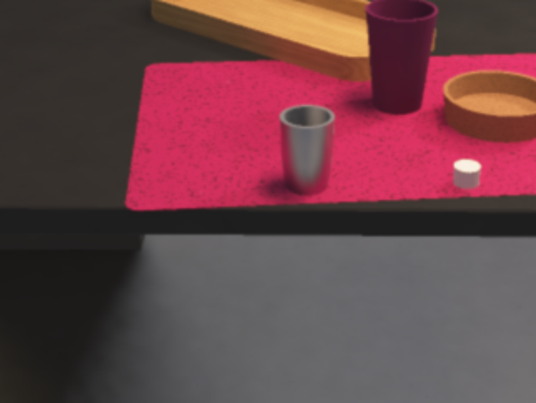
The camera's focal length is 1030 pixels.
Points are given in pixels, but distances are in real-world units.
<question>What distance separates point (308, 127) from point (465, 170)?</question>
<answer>158 mm</answer>
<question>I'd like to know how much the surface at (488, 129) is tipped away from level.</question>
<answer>83 deg</answer>
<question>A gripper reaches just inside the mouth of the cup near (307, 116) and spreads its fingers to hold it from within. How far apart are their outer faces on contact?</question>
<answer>43 mm</answer>
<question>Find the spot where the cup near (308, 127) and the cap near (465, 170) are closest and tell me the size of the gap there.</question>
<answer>117 mm</answer>
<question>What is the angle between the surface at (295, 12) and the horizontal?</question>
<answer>0 deg</answer>
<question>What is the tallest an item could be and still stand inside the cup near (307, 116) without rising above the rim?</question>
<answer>69 mm</answer>
